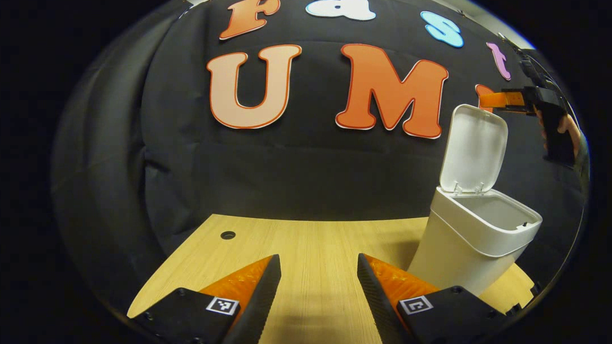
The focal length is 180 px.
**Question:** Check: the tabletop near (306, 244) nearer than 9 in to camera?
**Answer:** No

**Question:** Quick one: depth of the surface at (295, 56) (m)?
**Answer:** Roughly 0.412 m

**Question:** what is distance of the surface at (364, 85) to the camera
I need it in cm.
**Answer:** Roughly 43.7 cm

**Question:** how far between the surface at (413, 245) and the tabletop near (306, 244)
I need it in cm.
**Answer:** Roughly 36.6 cm

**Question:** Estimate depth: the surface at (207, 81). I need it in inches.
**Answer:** Roughly 17.4 in

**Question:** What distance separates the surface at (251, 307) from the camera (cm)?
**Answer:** Roughly 6.4 cm

